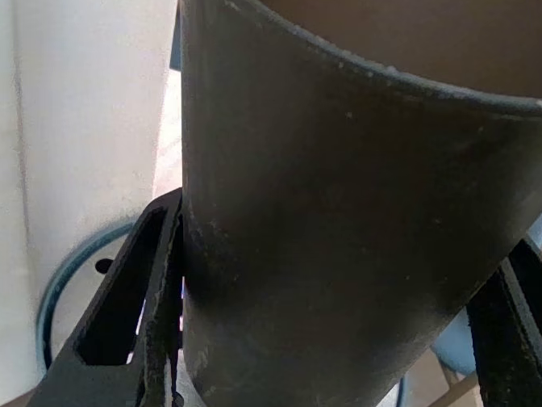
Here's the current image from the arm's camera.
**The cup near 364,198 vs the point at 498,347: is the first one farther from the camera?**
No.

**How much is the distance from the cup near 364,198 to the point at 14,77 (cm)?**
~10.5 cm.

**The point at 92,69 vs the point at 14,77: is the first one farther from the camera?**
Yes.

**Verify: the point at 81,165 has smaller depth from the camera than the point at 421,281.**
No.

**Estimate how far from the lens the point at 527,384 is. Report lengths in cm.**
~8.6 cm.

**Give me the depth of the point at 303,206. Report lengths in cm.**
~8.0 cm.

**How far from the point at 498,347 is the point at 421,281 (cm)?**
~2.8 cm.

